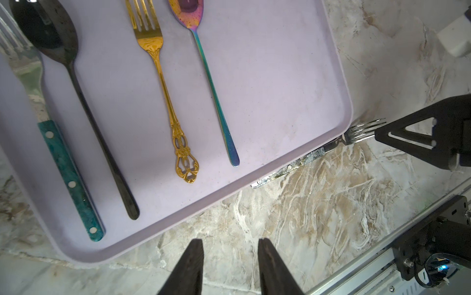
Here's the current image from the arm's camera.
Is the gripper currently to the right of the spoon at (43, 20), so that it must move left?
Yes
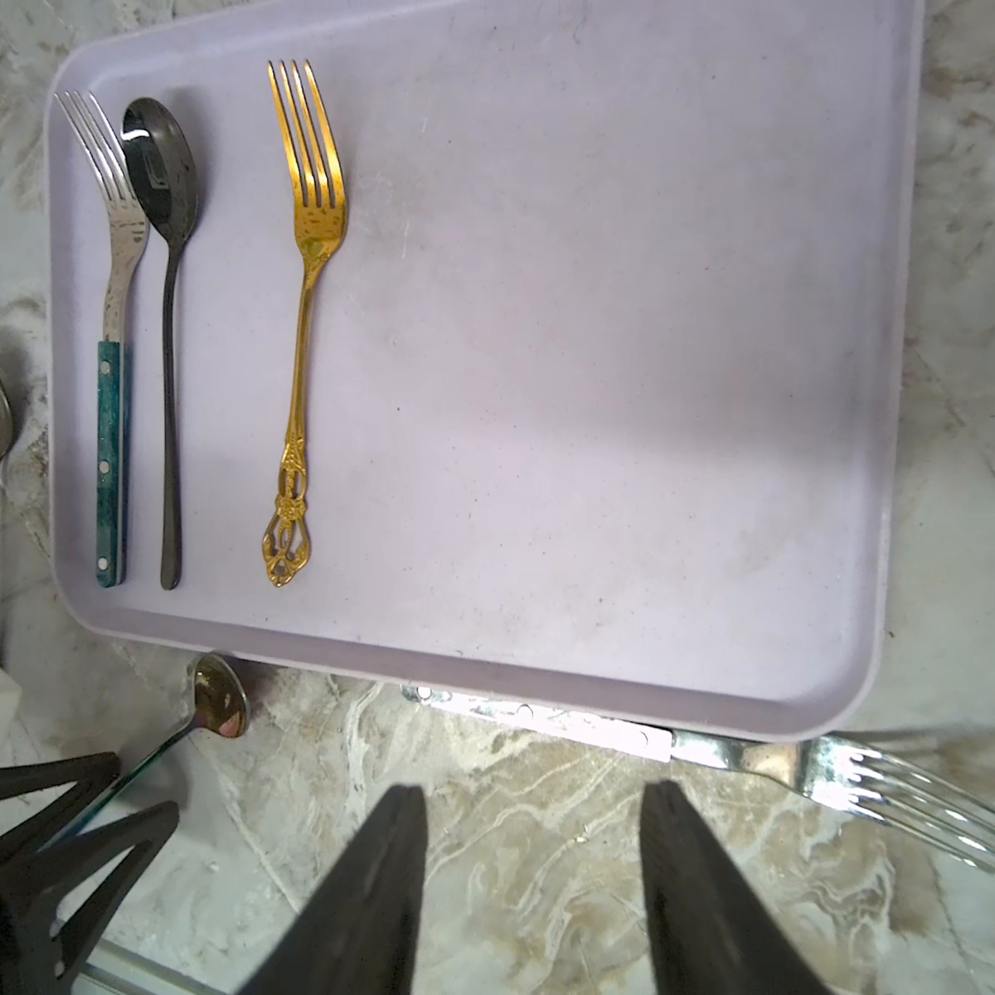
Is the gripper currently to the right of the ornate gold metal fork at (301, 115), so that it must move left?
Yes
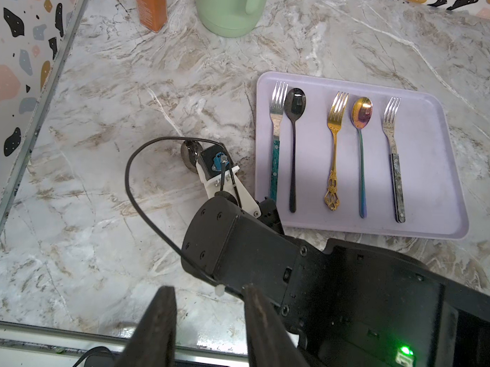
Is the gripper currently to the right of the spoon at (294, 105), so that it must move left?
No
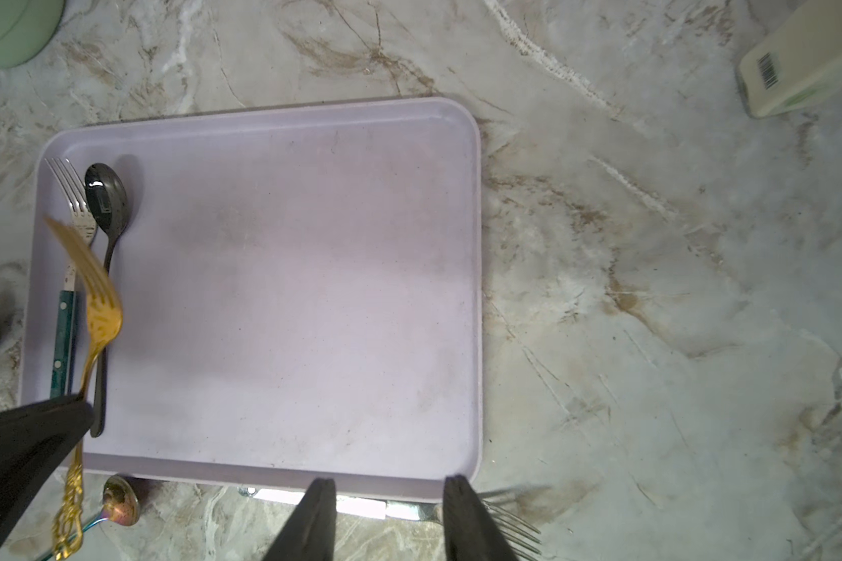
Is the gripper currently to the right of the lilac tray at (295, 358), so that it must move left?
Yes
